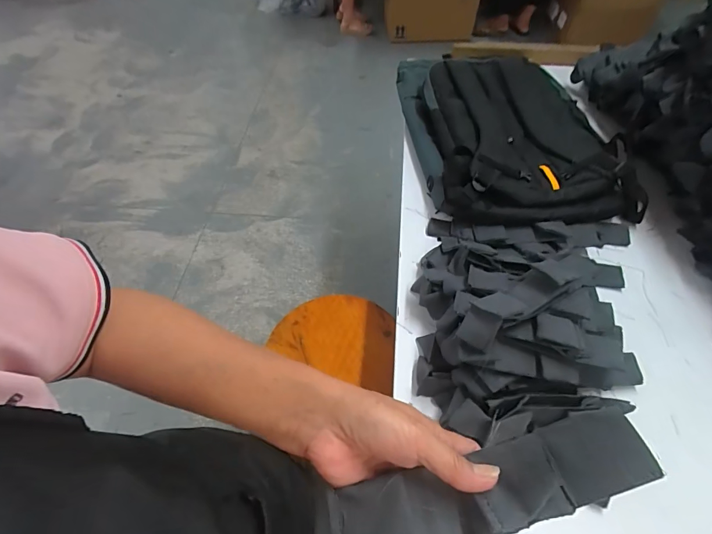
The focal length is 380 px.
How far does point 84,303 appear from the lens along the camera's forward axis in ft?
0.829

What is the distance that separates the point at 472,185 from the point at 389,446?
0.498 metres

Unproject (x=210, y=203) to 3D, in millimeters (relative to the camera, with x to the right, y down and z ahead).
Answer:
(-772, -339, 2008)

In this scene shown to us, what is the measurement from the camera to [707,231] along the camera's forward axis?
65.5cm

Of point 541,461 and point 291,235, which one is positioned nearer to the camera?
point 541,461

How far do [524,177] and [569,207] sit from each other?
0.092 m

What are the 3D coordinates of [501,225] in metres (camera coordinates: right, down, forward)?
(0.249, -0.071, 0.647)

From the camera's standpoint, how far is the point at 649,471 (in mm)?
215

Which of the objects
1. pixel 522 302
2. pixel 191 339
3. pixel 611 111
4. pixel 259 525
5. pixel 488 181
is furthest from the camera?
pixel 611 111

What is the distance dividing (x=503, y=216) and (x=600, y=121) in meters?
0.470

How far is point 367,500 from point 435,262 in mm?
401

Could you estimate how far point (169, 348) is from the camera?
0.267m

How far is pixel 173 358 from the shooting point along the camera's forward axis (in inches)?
10.37

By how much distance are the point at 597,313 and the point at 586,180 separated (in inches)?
11.48

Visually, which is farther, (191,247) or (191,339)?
(191,247)

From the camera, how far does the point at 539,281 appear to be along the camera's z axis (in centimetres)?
49.1

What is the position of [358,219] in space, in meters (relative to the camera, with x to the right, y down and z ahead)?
(0.010, -0.246, 1.939)

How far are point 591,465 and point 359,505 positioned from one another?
0.142 metres

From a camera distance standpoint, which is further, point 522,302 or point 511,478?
point 522,302

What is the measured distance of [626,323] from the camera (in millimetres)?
571

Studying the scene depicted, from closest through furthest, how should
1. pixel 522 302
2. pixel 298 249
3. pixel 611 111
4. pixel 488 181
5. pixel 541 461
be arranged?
1. pixel 541 461
2. pixel 522 302
3. pixel 488 181
4. pixel 611 111
5. pixel 298 249

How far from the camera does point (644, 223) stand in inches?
27.05

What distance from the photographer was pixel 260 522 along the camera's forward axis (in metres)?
0.381
